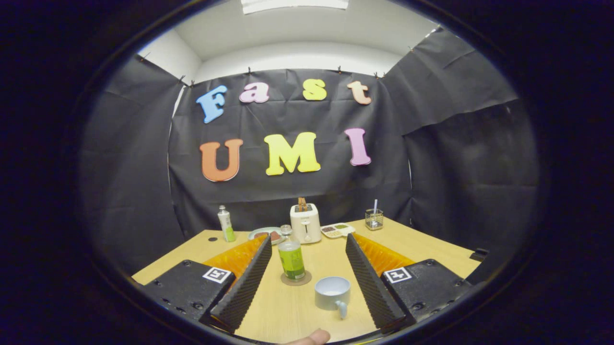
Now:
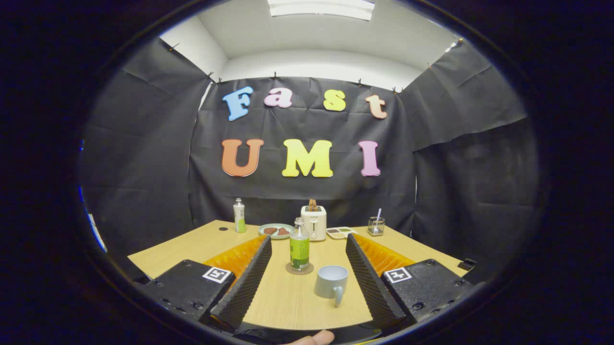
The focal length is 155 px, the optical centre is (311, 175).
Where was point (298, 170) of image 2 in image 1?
[282, 167]
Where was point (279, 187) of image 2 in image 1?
[265, 187]
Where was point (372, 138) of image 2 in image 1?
[359, 125]
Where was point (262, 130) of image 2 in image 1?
[240, 128]
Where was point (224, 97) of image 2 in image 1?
[198, 100]
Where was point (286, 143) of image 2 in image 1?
[266, 139]
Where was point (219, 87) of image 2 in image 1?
[193, 90]
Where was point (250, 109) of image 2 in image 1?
[225, 108]
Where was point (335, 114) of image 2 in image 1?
[316, 103]
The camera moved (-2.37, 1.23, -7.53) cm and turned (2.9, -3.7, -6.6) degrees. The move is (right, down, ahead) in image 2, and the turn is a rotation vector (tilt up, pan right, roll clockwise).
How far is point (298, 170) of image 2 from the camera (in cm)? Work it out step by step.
In image 1: (282, 167)
Lens distortion: small
Without the rotation = (282, 167) rotated by (-2.9, 3.7, 6.6) degrees = (293, 172)
Disparity in x = 293 - 298 = -5 px, too small to triangulate
Estimated depth: about 103.2 cm
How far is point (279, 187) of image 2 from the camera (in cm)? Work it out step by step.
In image 1: (265, 187)
Lens distortion: small
Without the rotation = (265, 187) rotated by (-2.9, 3.7, 6.6) degrees = (274, 190)
Disparity in x = 274 - 279 = -5 px, too small to triangulate
Estimated depth: about 100.0 cm
